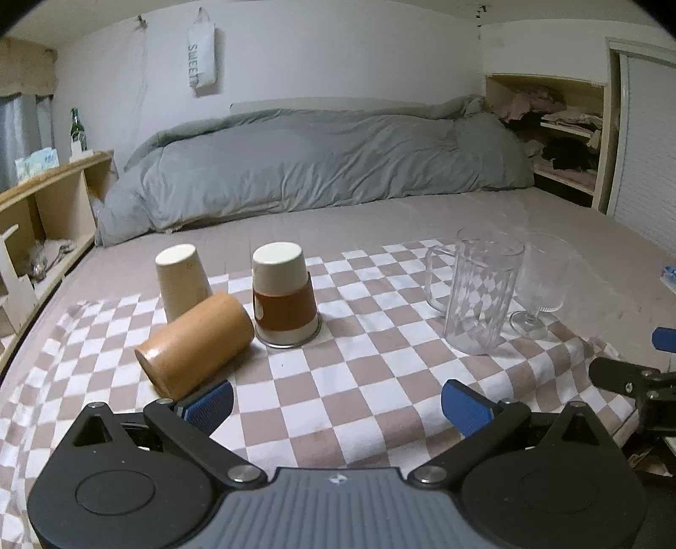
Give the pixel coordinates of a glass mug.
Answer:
(437, 277)

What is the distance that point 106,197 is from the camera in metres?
0.81

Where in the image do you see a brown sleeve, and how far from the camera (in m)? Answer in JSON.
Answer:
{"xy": [284, 300], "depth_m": 0.334}

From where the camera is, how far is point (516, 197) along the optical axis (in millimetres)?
1125

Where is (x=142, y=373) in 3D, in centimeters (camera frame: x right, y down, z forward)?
(-23.0, 7.6, 31.7)

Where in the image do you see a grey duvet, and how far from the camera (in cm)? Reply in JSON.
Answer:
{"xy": [317, 168], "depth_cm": 100.9}

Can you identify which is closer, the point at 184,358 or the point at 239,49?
the point at 184,358

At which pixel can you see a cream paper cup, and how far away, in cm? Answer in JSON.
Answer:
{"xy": [182, 280], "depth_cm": 34.2}

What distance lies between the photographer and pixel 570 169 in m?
1.14

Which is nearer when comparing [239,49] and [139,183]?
[139,183]

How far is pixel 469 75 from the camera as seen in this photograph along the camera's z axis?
1271 mm

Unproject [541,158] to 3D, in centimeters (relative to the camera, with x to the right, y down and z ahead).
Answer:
(108.5, -80.4, 128.8)

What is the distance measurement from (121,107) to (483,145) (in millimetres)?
1626

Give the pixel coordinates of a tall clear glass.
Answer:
[482, 295]

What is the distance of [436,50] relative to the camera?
1.16 metres

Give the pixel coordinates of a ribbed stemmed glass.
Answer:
(540, 287)

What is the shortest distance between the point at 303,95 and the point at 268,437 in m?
1.39

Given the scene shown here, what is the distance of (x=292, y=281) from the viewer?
330 mm

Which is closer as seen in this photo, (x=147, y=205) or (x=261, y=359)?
(x=261, y=359)

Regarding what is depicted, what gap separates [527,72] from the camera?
102.6 cm

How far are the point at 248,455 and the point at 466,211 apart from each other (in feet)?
3.30

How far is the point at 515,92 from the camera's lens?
4.370ft

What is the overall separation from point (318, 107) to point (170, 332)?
129.2 cm
